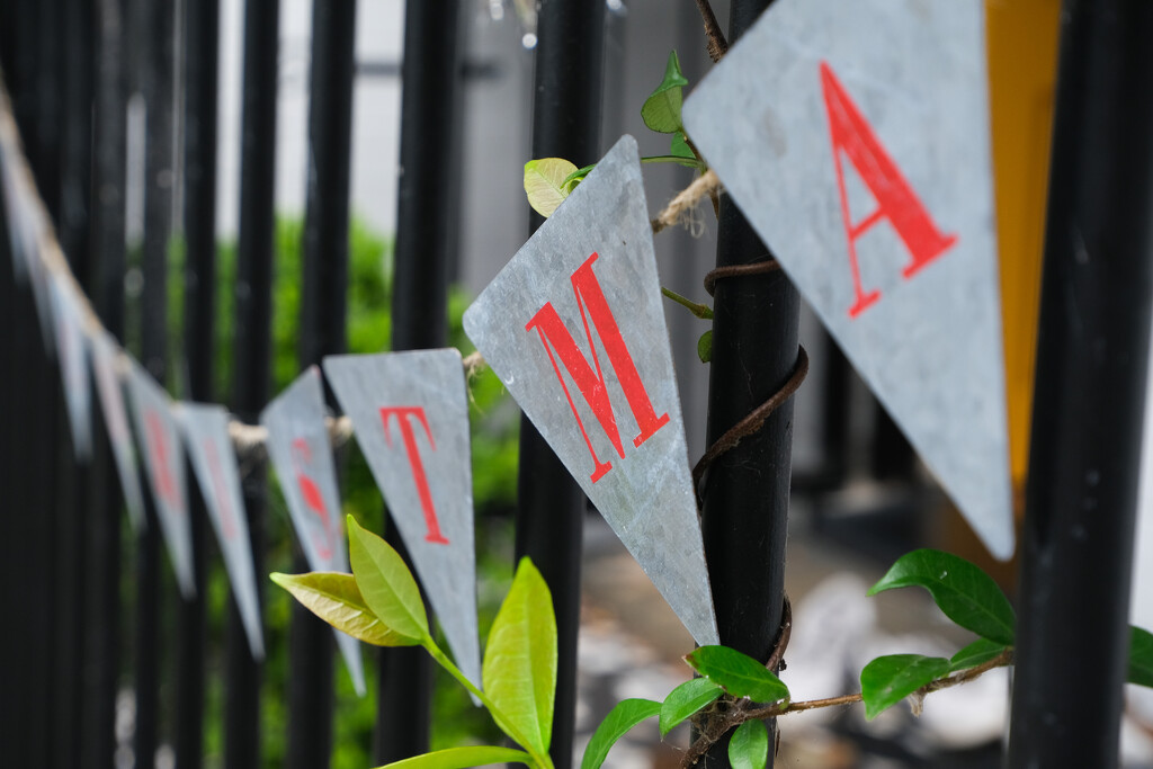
**Question:** The green leaf near (523, 662): how long, in centimetres? Return JSON.
**Answer:** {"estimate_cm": 5.2}

**Question:** how wide the green leaf near (523, 662) is, in centimetres? Return JSON.
**Answer:** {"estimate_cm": 1.9}

**Question:** So how far is the triangular pennant flag near (604, 372) from the green leaf near (523, 662), in centimetres? Return JSON.
**Answer:** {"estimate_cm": 8.7}

